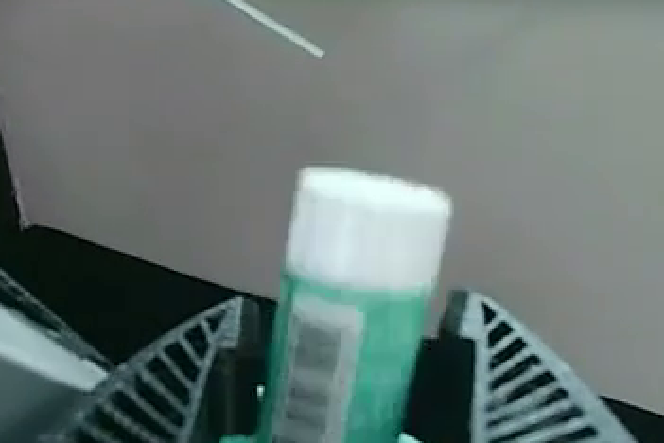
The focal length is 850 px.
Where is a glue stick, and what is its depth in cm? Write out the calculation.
Location: (339, 383)
Edges: (266, 393), (401, 420)
Apparent size = √((401 - 266)² + (420 - 393)²) = 138 px
Physical size ≈ 1.9 cm
Depth = focal length · physical size / apparent size = 850 · 1.9 / 138 = 11.7 cm
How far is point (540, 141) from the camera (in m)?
0.423
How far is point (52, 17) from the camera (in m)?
0.620
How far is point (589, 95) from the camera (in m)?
0.398
